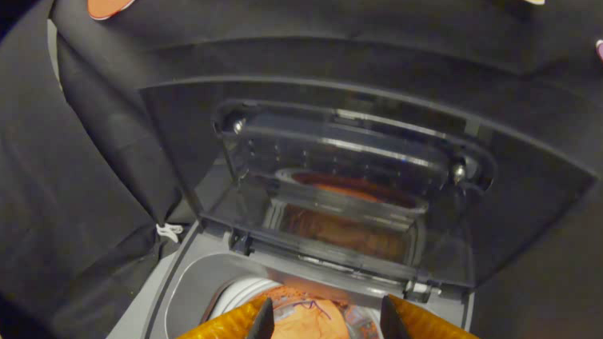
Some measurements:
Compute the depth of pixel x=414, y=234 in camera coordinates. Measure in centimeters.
19.2 centimeters.

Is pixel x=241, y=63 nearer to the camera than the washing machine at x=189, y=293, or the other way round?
It looks like the washing machine at x=189, y=293 is nearer.

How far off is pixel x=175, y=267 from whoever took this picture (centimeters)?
Estimated at 28.2 centimeters.

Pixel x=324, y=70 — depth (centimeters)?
Approximately 45.4 centimeters.

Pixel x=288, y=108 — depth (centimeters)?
Its depth is about 16.1 centimeters.

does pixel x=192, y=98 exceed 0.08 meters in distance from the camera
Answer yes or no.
Yes

